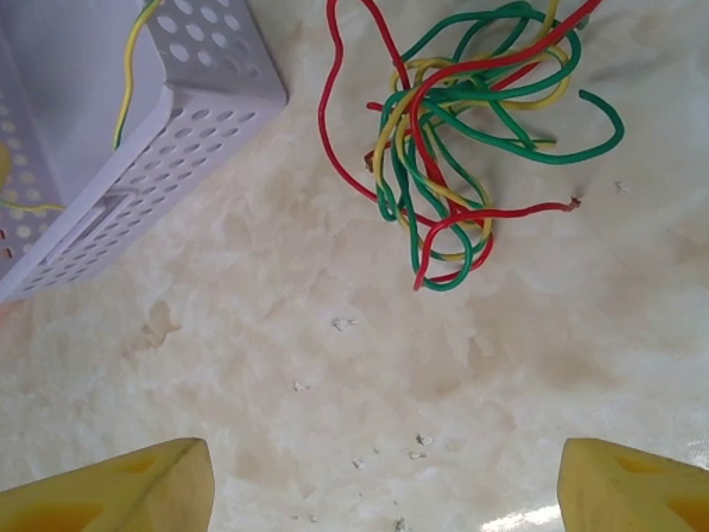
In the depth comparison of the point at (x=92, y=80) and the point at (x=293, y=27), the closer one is the point at (x=293, y=27).
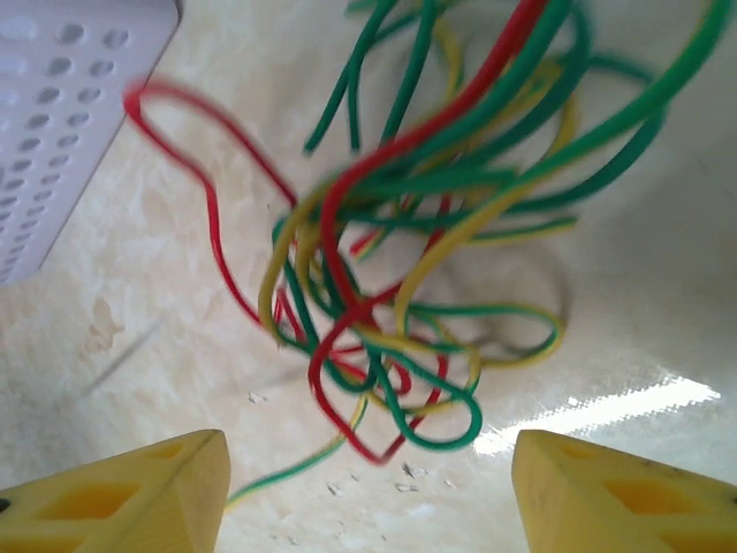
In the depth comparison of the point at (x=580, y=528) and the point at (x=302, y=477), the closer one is the point at (x=580, y=528).
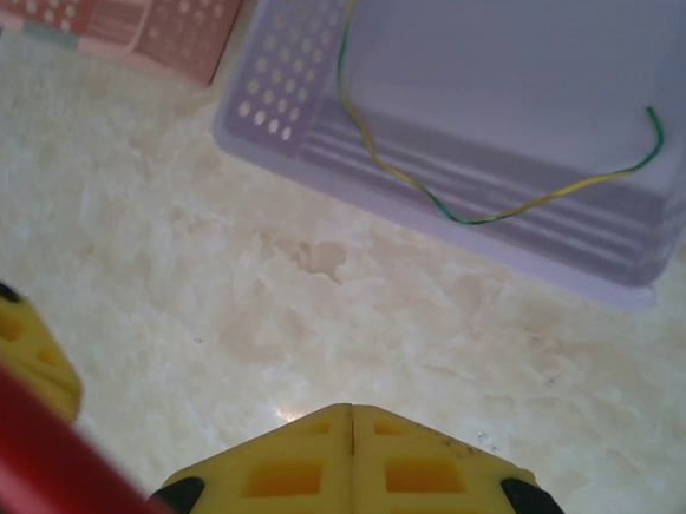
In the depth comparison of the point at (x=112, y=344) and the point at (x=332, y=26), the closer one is the point at (x=332, y=26).
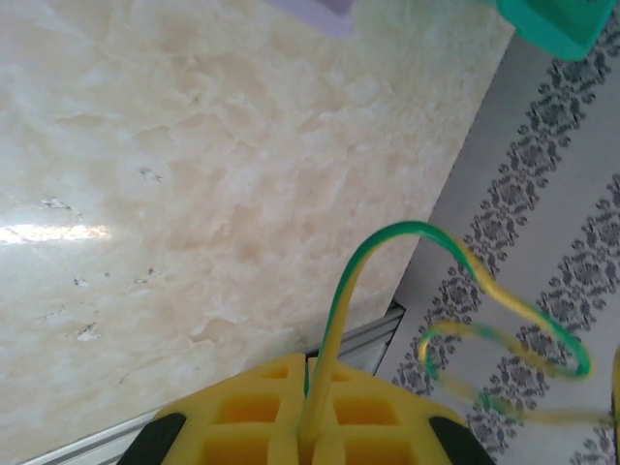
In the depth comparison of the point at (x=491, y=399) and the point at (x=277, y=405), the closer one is the point at (x=277, y=405).
